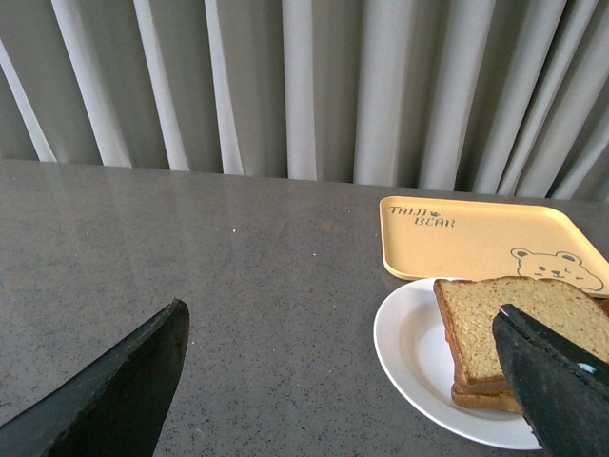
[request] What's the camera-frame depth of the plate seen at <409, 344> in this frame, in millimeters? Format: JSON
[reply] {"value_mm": 388}
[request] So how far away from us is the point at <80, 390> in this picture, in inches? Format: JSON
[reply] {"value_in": 2.6}
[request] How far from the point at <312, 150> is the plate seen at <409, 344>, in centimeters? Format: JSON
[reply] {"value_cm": 42.5}
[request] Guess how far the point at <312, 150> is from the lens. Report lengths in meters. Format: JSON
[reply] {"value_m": 0.706}
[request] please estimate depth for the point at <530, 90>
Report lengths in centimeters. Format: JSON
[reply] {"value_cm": 59.5}
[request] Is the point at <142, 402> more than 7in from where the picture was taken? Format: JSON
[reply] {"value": false}
